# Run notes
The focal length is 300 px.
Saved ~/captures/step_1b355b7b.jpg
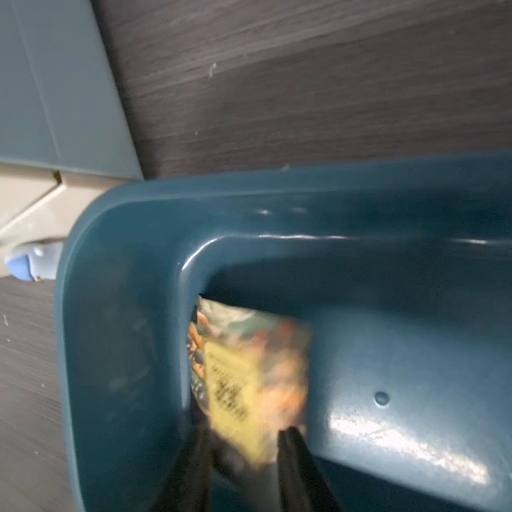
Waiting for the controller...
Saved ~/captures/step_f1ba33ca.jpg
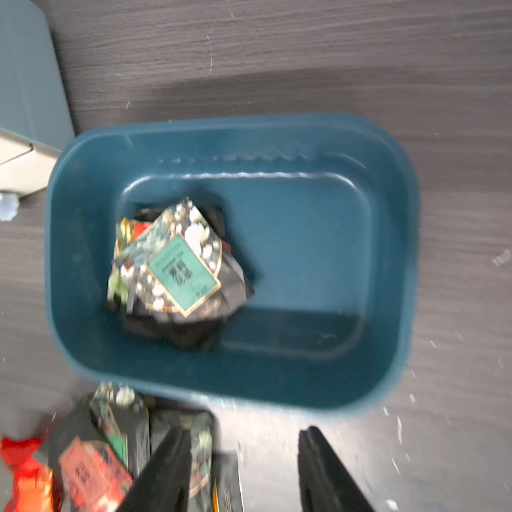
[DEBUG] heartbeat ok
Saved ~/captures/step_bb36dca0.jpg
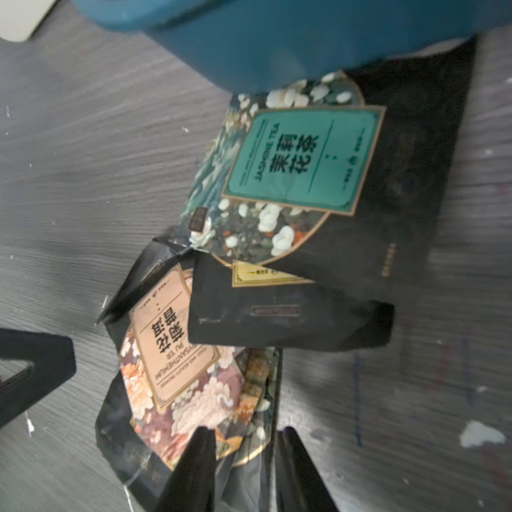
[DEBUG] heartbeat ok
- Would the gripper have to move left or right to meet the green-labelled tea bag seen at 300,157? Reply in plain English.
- The answer is right.
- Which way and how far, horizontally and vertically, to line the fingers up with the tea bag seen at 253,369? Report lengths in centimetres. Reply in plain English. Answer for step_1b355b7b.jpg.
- Shift it 0.1 centimeters left and 0.5 centimeters up.
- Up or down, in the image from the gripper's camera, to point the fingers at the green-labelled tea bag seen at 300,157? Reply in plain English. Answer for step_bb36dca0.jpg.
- The answer is up.
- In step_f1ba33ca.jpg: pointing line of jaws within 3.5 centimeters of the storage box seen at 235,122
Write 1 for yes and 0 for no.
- 0
